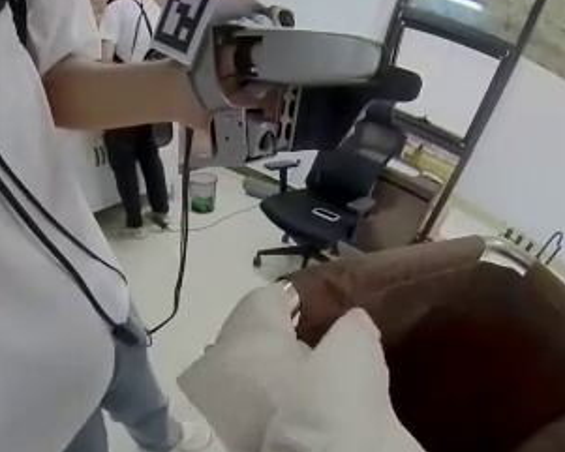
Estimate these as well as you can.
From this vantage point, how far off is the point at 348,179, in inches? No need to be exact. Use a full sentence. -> The depth of the point at 348,179 is 76 in.
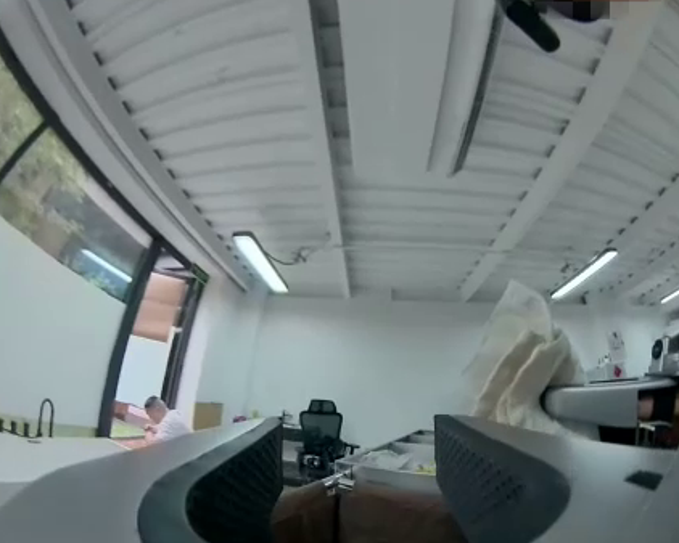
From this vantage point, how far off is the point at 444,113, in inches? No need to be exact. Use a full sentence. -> The depth of the point at 444,113 is 50 in.
